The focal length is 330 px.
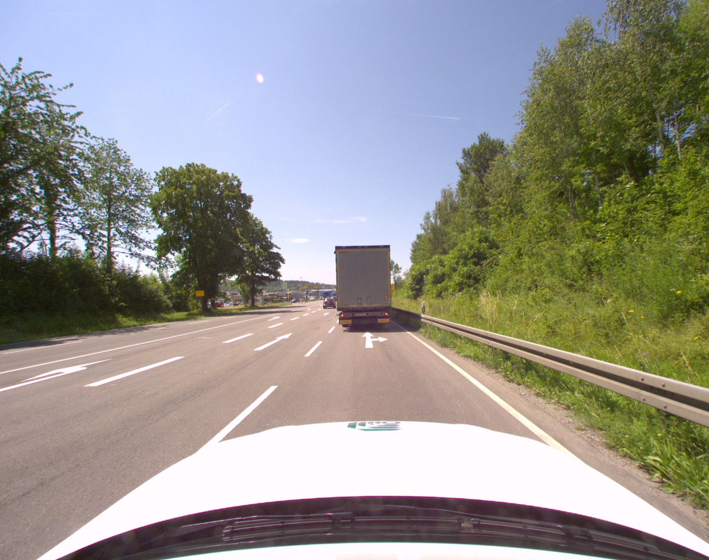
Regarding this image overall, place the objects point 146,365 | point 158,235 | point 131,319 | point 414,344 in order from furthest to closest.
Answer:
point 158,235, point 131,319, point 414,344, point 146,365

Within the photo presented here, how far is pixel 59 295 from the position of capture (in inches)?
928

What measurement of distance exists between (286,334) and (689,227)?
14.2 meters

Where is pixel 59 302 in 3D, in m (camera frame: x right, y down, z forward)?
(-20.10, 1.60, 23.32)

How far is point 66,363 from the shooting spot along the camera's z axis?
872 centimetres

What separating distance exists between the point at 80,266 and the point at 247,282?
32355mm

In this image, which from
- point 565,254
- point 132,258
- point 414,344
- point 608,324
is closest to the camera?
point 608,324

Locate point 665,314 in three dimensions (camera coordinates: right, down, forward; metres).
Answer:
(7.11, 0.78, 7.09)

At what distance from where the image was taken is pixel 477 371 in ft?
20.9

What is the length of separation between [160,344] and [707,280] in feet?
50.3

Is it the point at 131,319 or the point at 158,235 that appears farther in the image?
the point at 158,235

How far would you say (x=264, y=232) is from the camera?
65007 mm

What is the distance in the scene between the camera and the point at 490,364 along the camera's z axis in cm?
669

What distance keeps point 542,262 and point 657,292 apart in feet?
30.2

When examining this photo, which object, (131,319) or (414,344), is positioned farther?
(131,319)

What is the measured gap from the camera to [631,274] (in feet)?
29.3

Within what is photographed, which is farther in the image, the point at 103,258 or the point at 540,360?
the point at 103,258

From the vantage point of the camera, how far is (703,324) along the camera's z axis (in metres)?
5.87

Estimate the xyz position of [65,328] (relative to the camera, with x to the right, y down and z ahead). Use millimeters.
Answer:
(-18632, 3132, 21989)

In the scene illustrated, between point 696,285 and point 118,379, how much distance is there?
39.6 feet

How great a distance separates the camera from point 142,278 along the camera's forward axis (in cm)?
3451

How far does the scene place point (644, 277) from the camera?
7213 mm

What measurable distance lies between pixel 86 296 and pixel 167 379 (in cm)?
2551
